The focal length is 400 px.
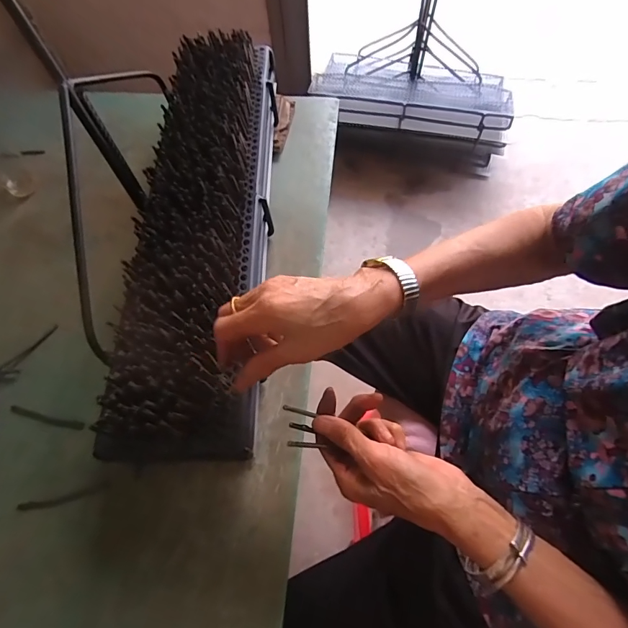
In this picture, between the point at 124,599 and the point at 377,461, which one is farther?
the point at 124,599

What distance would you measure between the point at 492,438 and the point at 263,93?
1.861 ft

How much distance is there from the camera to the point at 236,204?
47.7 cm

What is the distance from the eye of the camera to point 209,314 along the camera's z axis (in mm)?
401

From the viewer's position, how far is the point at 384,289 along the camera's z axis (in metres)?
0.318

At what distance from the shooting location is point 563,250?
1.150 feet

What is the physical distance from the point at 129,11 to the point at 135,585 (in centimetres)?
176.6

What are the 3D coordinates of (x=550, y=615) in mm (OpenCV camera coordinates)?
(160, 204, 272)

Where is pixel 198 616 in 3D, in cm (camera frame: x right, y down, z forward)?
(-11.1, 29.0, 38.4)

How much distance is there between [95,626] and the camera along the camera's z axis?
1.253 ft

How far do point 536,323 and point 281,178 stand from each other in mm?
414

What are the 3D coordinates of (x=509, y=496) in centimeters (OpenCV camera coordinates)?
(18.1, 16.9, 37.1)

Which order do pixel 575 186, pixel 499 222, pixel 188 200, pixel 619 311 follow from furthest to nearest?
pixel 575 186 > pixel 188 200 > pixel 499 222 > pixel 619 311

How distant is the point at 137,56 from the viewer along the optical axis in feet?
5.285

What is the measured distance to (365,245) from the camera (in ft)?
4.385

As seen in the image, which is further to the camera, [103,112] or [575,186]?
[575,186]

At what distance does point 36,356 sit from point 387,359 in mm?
455

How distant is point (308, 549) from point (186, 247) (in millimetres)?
776

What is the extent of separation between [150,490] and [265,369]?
224 millimetres

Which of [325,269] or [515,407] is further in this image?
[325,269]

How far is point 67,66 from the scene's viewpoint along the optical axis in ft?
5.035

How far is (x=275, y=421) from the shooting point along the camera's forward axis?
46.6 cm

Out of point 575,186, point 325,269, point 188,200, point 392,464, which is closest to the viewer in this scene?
point 392,464
